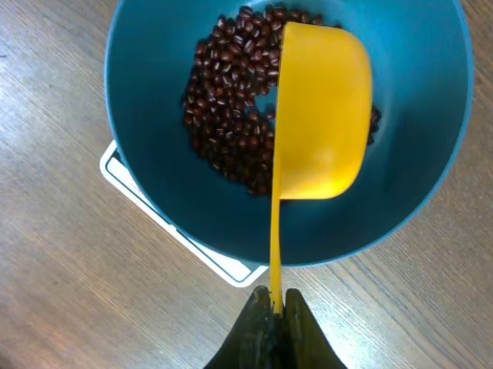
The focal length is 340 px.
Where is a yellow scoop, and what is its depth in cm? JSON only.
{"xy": [321, 108], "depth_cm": 10.4}
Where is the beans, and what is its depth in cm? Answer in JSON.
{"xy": [227, 96], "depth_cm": 21.3}
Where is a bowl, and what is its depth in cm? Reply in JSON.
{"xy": [421, 149], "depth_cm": 17.9}
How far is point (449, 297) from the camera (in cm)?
27.9
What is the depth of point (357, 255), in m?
0.278
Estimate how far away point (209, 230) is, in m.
0.184
